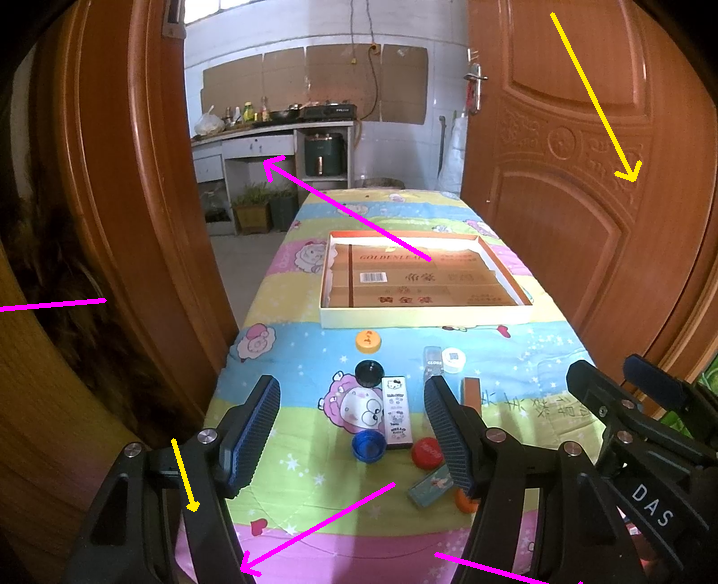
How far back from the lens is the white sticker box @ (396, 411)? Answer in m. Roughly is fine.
Approx. 0.25m.
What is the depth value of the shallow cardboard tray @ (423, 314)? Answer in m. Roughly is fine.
Approx. 0.34m.
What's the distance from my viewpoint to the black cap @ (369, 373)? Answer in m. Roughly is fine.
Approx. 0.29m.
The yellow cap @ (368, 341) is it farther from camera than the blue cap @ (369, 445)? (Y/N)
Y.
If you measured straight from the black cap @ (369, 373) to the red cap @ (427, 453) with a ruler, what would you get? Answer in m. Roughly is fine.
Approx. 0.11m.
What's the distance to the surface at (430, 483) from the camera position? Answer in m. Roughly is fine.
Approx. 0.19m.
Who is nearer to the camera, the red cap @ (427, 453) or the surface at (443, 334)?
The red cap @ (427, 453).
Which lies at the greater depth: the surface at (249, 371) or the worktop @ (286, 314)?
The worktop @ (286, 314).
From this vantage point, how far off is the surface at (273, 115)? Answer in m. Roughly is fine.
Approx. 1.41m.
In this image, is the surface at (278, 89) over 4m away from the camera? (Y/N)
N.
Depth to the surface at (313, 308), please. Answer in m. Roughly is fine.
Approx. 0.38m.
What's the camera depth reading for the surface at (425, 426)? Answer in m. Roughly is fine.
Approx. 0.25m.
